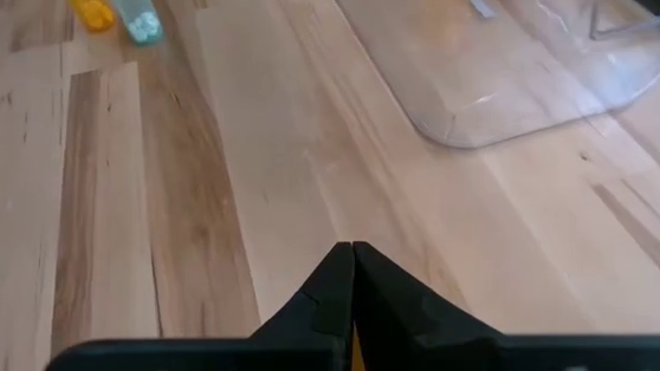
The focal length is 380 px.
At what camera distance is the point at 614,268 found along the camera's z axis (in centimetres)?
16.9

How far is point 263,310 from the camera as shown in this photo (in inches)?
6.34

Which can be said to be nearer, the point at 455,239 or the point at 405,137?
the point at 455,239

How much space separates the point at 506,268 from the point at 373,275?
0.113 m

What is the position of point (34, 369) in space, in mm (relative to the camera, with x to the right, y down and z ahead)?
(-118, 74, 149)

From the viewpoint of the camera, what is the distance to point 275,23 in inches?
10.69

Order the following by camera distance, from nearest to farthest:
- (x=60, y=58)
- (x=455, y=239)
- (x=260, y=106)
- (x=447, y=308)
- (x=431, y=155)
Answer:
(x=447, y=308) → (x=455, y=239) → (x=431, y=155) → (x=260, y=106) → (x=60, y=58)

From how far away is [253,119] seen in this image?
222 mm

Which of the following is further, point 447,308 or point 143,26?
point 143,26

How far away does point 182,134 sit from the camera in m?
0.217

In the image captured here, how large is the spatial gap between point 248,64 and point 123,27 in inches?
4.10

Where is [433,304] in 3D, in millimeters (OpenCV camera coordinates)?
(19, 21, 69)

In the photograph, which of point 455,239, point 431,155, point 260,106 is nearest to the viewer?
point 455,239

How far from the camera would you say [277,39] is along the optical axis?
26.2cm

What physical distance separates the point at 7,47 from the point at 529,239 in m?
0.348

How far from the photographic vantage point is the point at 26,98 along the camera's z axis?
23.3 centimetres

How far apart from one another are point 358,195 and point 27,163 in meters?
0.182

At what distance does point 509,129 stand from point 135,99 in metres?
0.219

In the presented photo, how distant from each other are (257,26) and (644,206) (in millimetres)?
250

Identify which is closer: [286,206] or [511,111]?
[286,206]

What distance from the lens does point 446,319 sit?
63 millimetres

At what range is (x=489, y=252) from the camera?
175 millimetres

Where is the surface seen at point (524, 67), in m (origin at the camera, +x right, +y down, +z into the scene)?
(0.120, -0.073, 0.241)
